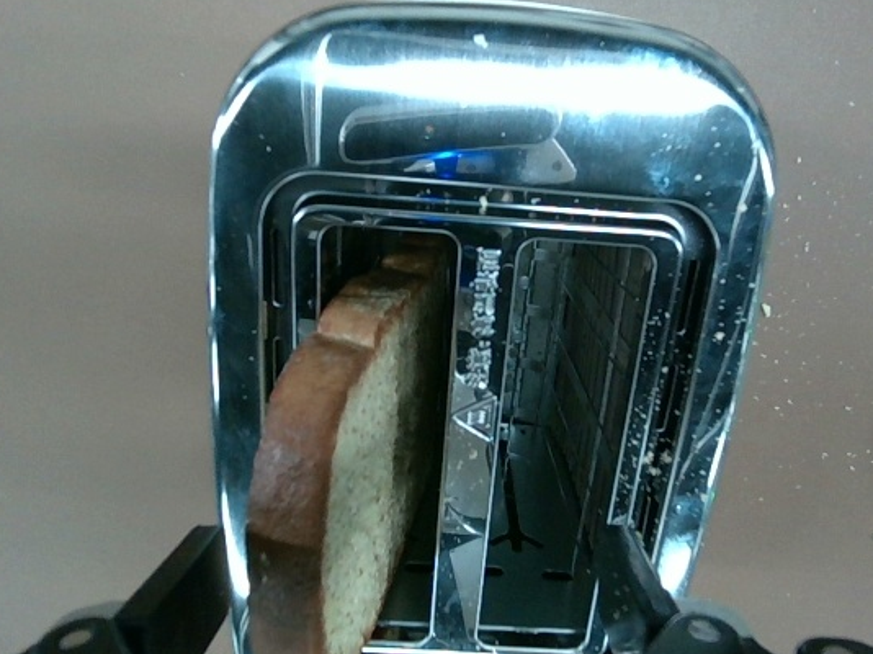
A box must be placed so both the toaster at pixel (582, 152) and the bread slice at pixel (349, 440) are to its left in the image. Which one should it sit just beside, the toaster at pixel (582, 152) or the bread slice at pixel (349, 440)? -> The toaster
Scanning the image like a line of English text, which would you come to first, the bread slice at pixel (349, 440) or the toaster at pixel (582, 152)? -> The bread slice
